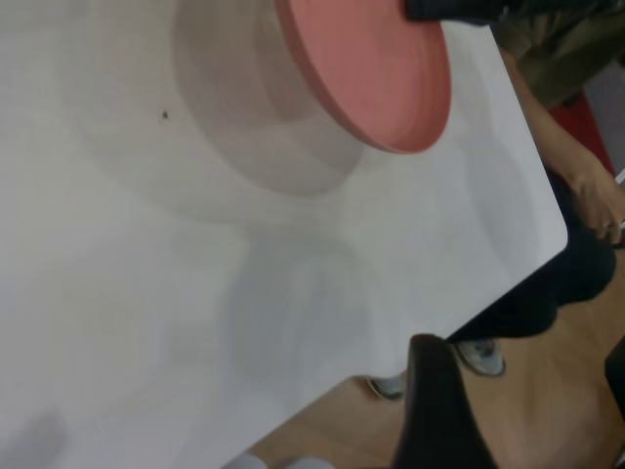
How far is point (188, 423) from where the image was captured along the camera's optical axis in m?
0.382

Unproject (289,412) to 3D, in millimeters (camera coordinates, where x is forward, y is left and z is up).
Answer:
(430, 21, -123)

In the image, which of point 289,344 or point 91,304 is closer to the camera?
point 91,304

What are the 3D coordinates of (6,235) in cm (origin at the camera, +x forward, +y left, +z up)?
(34.2, 17.7, 0.3)

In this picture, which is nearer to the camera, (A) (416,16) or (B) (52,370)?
(B) (52,370)

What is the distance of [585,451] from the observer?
2.135m

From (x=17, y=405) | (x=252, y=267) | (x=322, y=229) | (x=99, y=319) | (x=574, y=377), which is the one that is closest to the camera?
(x=17, y=405)

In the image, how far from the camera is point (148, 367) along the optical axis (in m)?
0.374

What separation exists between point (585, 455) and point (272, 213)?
2.079 metres

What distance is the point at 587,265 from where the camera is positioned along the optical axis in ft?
3.529

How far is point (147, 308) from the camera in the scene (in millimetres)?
383

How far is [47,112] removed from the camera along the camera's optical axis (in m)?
0.375

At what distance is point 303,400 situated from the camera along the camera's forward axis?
1.446 ft

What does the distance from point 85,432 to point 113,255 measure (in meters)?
0.106

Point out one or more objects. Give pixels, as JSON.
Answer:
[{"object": "pink plate", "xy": [376, 68]}]

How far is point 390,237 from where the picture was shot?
548 millimetres

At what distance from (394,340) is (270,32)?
0.286m

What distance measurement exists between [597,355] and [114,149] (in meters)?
2.357
